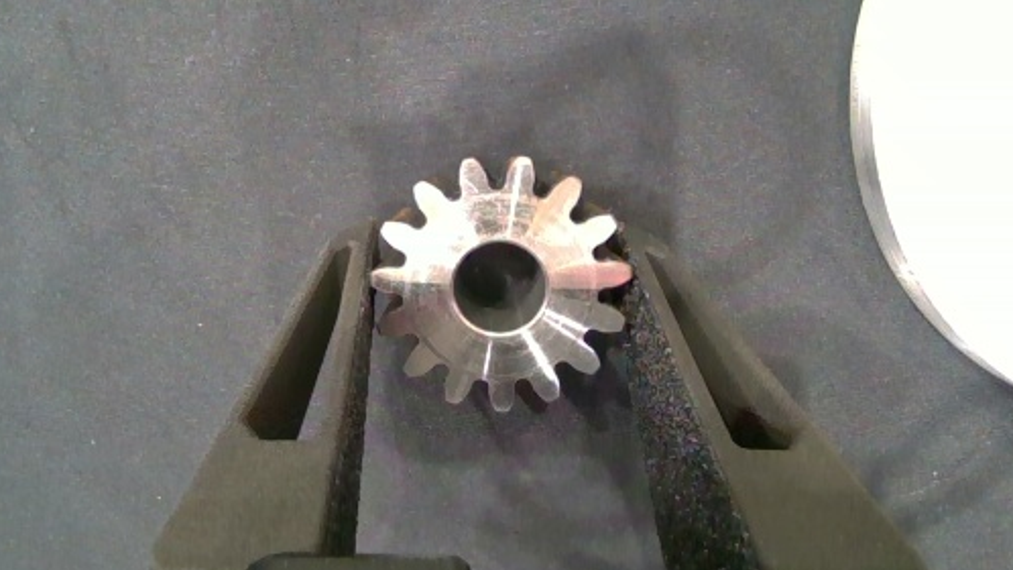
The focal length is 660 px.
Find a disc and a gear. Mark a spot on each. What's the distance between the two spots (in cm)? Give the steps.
Disc: pixel (969, 92), depth ≈ 11.0 cm
Gear: pixel (507, 336), depth ≈ 10.6 cm
Gap across the image ≈ 8.8 cm
Depth gap = 11.0 − 10.6 = 0.4 cm
Total distance = √(gap across the image² + depth gap²) = √(8.8² + 0.4²) = 8.8 cm
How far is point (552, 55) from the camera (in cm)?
12.1
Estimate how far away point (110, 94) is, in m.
0.127
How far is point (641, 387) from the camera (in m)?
0.107
